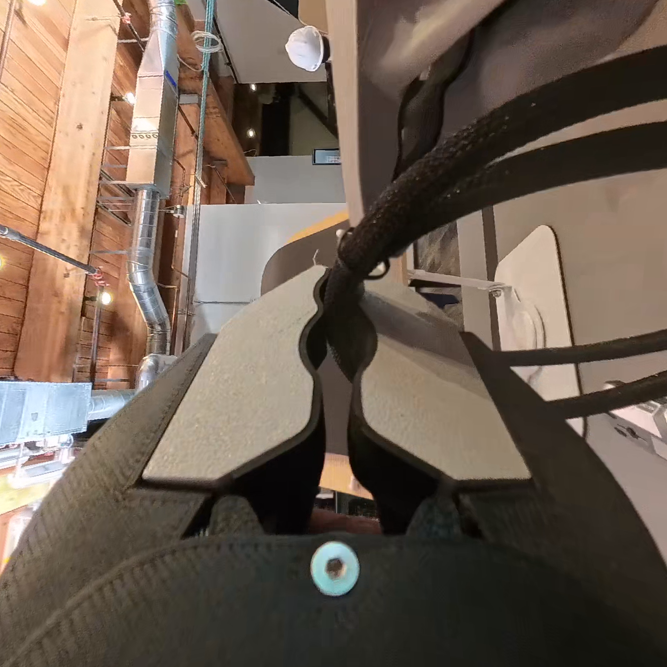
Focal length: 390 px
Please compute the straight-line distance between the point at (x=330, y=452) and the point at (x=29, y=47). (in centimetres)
Around 426.6 centimetres.
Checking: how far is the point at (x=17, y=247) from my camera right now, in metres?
Around 3.007 metres.
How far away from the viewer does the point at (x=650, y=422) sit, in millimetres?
Around 197 millimetres.
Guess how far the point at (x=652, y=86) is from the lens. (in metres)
Around 0.058 metres.
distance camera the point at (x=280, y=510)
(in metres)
Around 0.077 metres.
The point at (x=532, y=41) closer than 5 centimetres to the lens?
No.
